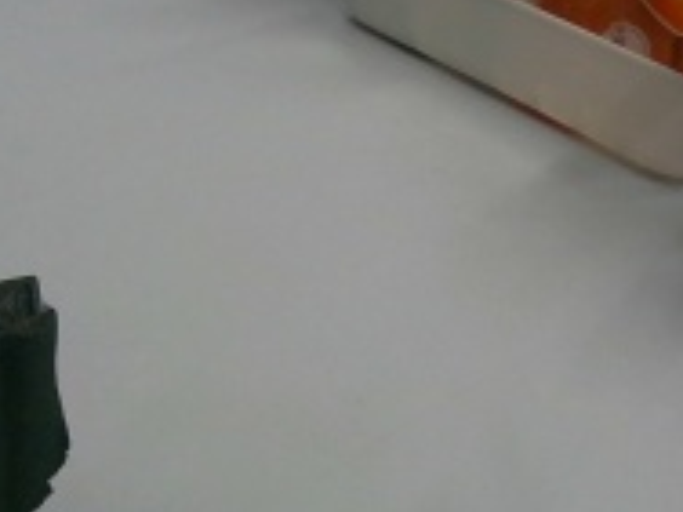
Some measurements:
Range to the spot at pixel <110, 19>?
~38.9 centimeters
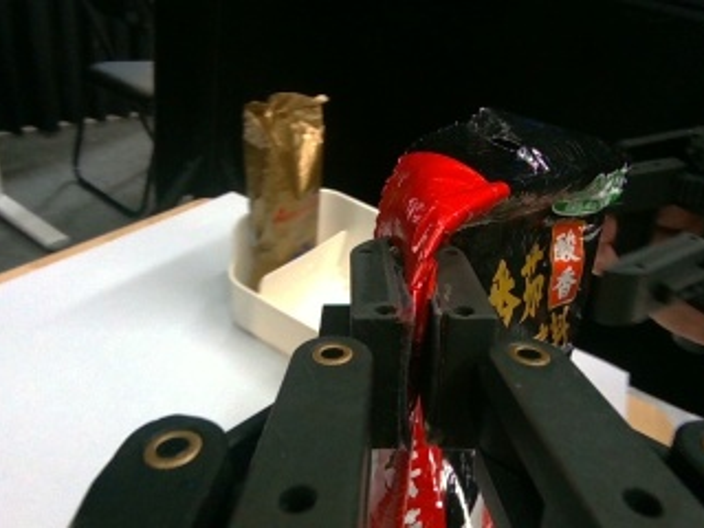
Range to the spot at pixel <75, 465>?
~28.3 centimeters
